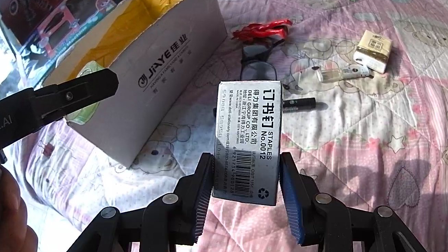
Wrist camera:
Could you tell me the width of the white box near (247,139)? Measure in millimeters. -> About 36 mm across.
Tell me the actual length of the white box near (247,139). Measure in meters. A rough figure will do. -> I'd guess 0.07 m.
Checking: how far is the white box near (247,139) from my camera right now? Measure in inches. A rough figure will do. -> Maybe 4 in.
